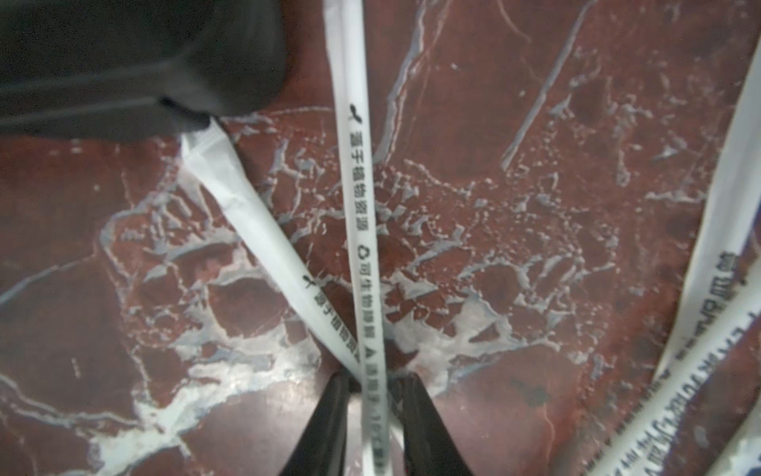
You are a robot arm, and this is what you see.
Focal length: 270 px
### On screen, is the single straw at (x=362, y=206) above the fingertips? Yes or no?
Yes

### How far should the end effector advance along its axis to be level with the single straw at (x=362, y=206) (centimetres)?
1.7 cm

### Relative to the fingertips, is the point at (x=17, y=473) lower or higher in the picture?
Lower

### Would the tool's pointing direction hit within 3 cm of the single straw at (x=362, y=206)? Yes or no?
No

